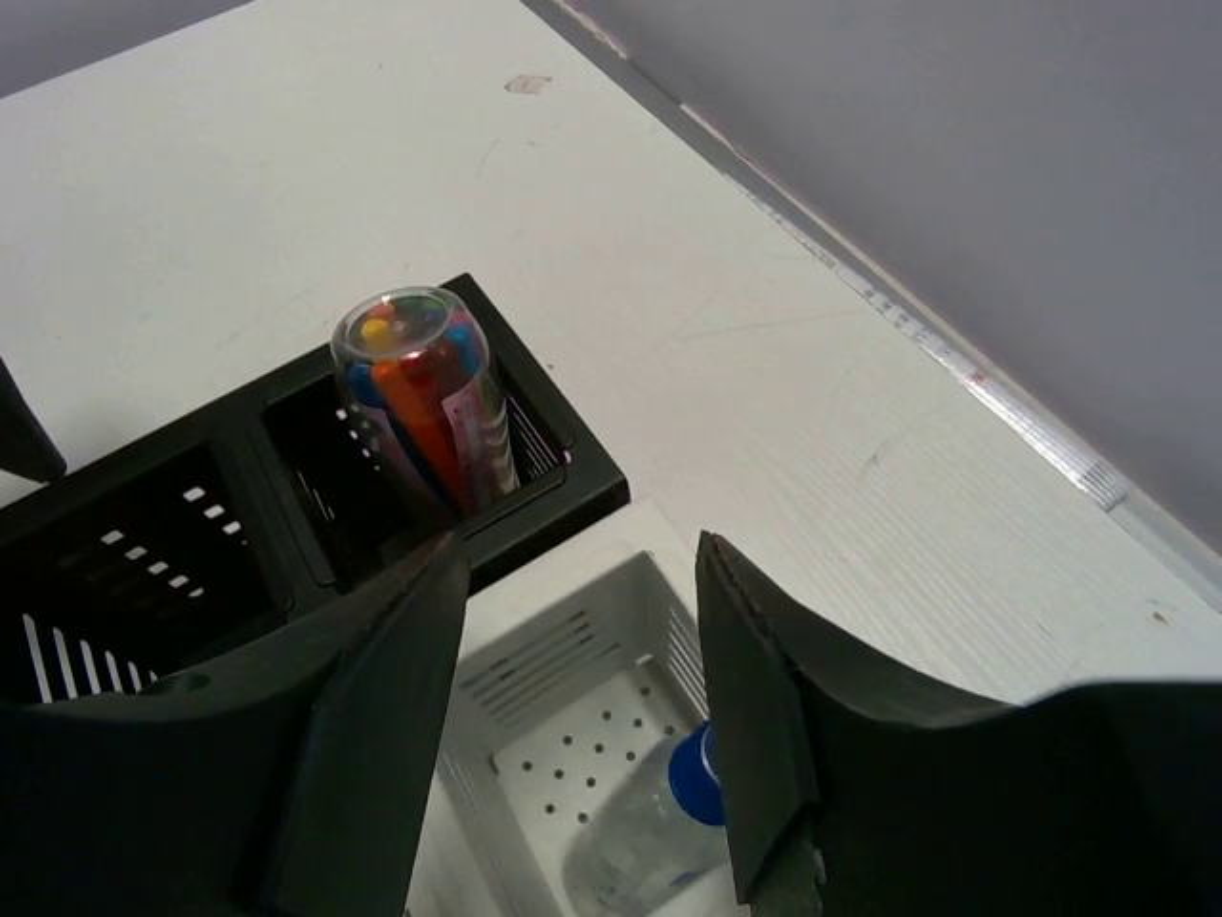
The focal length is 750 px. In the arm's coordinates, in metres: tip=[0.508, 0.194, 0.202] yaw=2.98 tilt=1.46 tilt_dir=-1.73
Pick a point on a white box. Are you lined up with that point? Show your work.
White box: at (579, 658)
Where the gripper would land if lowered vertically: (622, 742)
Error right in the image ≈ -0.011 m
Error up in the image ≈ 0.014 m
Image right, in the arm's axes = (cos(yaw), sin(yaw)) = (cos(2.98), sin(2.98)) = (-0.987, 0.161)
Image up, in the arm's axes = (-sin(yaw), cos(yaw)) = (-0.161, -0.987)
Move = error right × image right + error up × image up = -0.011 × (-0.987, 0.161) + 0.014 × (-0.161, -0.987) = (0.009, -0.016) m
Target = tip + move = (0.508, 0.194) + (0.009, -0.016) = (0.517, 0.178) m
Distance to move = √(0.009² + (-0.016)²) = 0.018 m
Lined up (within 0.02 m)? 0.018 < 0.02, so yes
